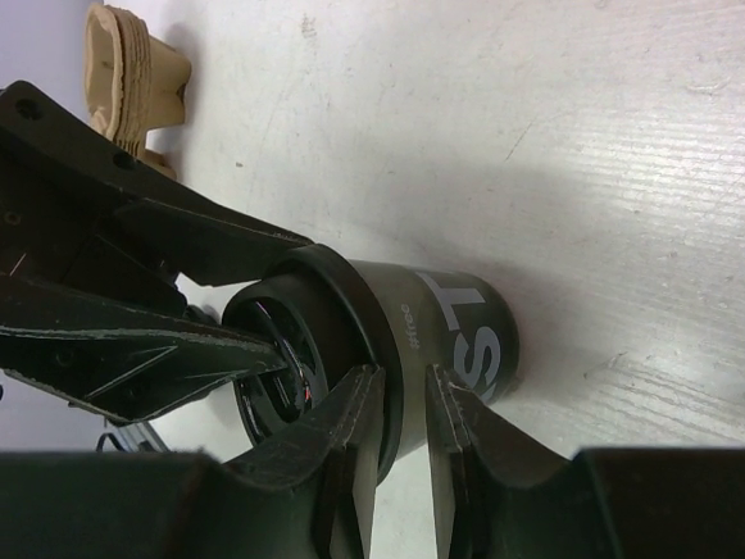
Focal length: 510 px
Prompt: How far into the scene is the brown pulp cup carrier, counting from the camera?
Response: 41.5 cm

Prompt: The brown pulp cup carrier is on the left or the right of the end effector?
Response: left

